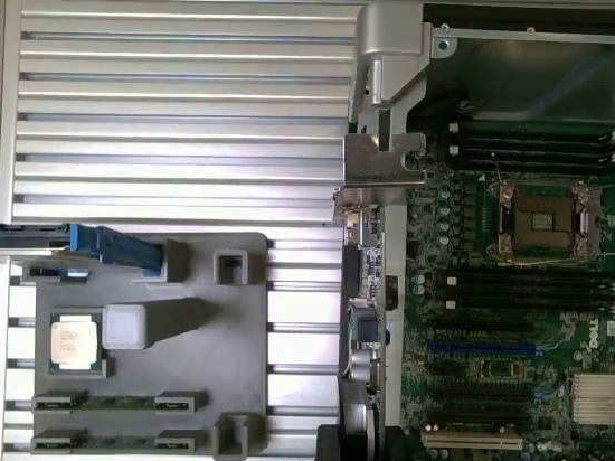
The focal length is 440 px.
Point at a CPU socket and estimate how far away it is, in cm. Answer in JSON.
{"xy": [547, 218], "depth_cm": 39.9}
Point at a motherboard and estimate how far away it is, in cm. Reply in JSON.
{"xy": [547, 310], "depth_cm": 39.6}
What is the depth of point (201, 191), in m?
0.424
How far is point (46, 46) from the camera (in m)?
0.428
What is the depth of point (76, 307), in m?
0.412
